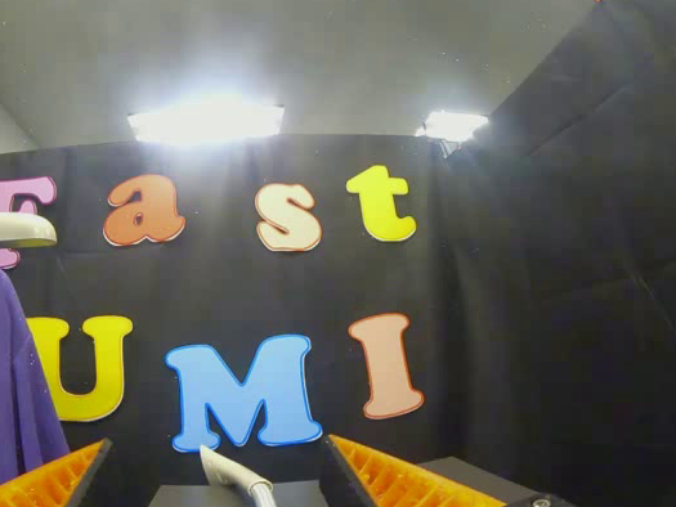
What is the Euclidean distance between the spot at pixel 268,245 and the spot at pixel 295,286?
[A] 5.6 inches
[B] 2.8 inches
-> [A]
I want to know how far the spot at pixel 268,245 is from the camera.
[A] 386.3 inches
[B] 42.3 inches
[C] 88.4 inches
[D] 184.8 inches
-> [B]
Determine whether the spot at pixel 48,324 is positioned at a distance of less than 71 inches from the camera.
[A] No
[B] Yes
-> [B]
